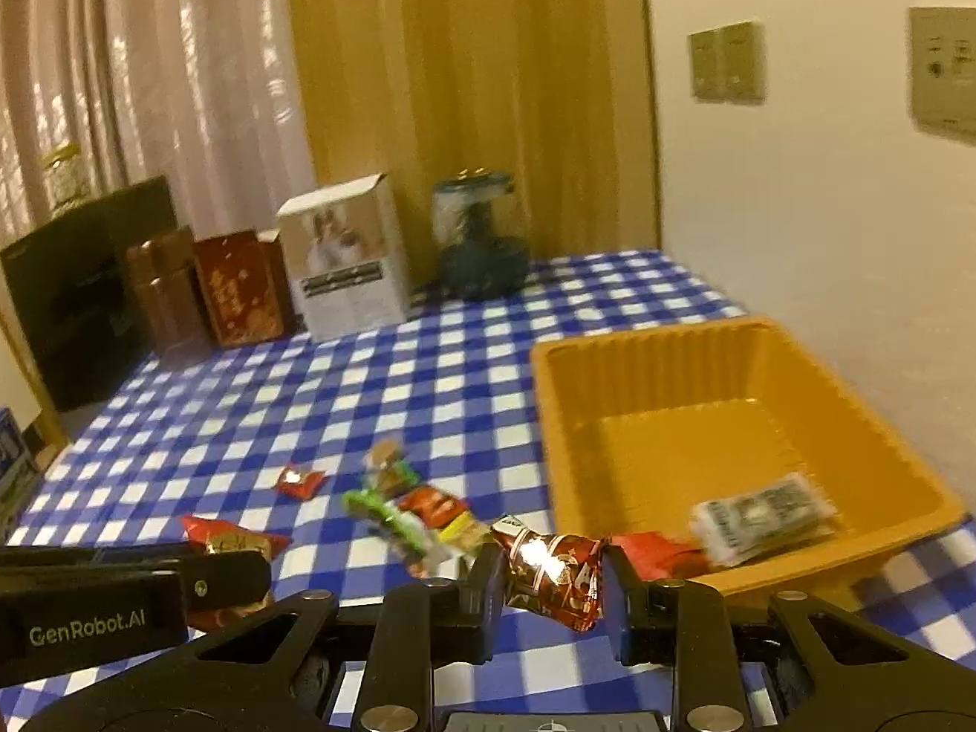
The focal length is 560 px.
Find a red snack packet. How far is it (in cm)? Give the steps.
Position in the image: (554, 580)
Edge pixels: (534, 612), (556, 535)
Apparent size = √((556 - 534)² + (612 - 535)²) = 80 px
True size ≈ 2.1 cm
Depth = focal length × true size / apparent size = 560 × 2.1 / 80 = 14.7 cm
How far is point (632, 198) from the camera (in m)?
0.813
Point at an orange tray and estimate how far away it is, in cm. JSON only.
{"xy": [657, 423], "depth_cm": 45.5}
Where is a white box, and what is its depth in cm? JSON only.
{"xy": [339, 235], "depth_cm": 62.6}
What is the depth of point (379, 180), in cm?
64.8
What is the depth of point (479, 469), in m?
0.431
